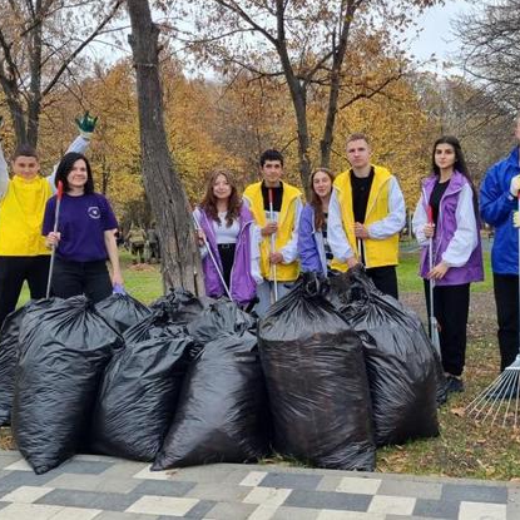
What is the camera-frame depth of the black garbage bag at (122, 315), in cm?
451.6
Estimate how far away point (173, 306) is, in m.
4.301
